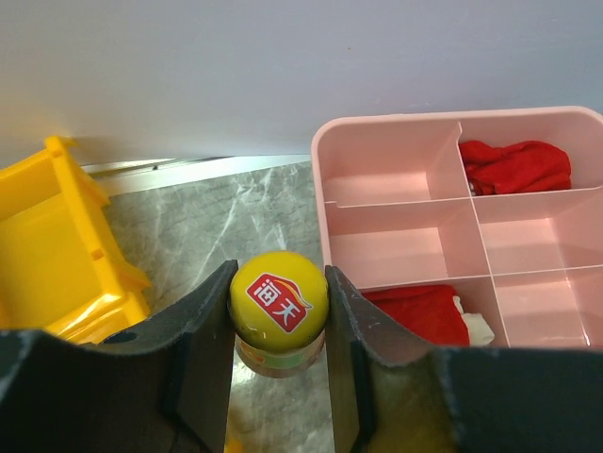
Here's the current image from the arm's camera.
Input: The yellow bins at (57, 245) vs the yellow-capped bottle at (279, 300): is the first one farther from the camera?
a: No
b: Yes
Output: b: Yes
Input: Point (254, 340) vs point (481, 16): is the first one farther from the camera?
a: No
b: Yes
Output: a: No
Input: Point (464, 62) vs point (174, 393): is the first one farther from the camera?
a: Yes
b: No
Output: a: Yes
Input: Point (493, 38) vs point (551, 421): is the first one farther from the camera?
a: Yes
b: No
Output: a: Yes
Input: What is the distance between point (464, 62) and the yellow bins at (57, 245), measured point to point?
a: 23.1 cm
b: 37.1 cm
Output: b: 37.1 cm
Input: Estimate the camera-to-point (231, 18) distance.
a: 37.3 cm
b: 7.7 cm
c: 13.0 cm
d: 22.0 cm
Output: d: 22.0 cm
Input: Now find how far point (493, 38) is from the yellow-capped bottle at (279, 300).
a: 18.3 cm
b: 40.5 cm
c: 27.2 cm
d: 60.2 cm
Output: c: 27.2 cm
